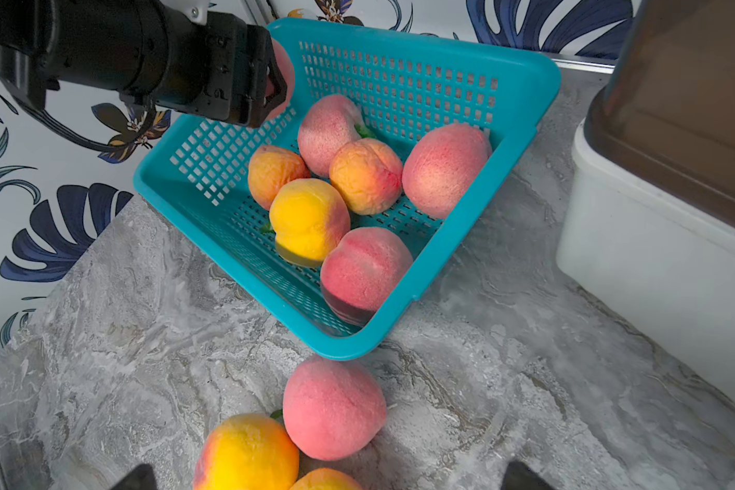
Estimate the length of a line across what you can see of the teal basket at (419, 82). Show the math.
True span ≈ 26.3 cm
Edges: (235, 280), (447, 39)
Span in pixels = √((447 − 235)² + (280 − 39)²) = 321 px
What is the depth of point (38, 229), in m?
0.543
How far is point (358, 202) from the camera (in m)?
0.337
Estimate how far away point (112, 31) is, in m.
0.217
